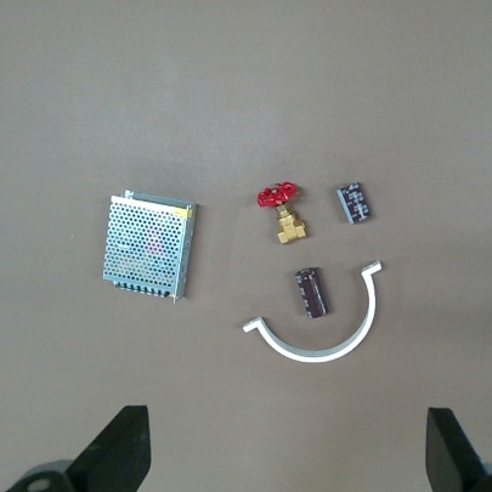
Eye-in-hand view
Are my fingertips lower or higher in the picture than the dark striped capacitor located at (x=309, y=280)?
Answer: lower
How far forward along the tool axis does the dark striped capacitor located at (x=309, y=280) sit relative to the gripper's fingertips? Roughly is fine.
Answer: 0.44 m
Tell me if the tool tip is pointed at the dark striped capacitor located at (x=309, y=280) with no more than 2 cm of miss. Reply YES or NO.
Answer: YES
